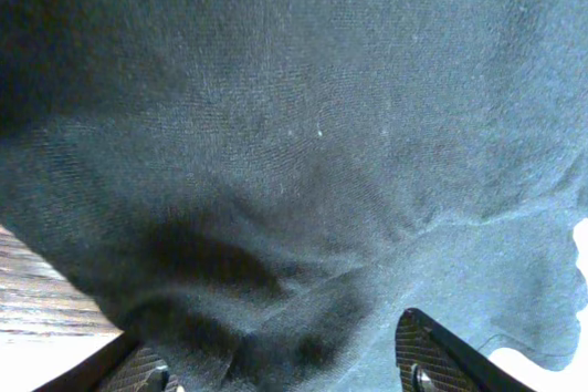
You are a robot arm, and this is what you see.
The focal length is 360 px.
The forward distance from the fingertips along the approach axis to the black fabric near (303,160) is 2.0 cm.
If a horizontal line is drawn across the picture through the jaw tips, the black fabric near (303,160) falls above it.
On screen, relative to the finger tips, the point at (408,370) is lower.
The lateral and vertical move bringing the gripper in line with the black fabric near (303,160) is 0.4 cm right and 3.8 cm up.
